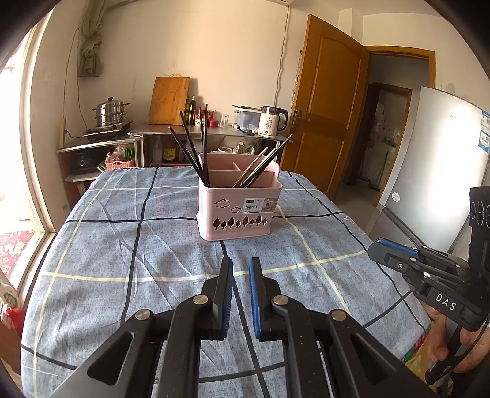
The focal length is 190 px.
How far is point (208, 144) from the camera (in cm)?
162.9
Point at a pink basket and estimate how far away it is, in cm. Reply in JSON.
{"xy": [230, 213], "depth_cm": 33.8}
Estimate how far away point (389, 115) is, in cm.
237.3
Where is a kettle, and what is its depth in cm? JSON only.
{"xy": [269, 127], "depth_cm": 127.1}
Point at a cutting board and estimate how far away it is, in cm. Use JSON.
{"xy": [169, 95], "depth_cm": 126.4}
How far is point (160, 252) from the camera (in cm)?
29.9
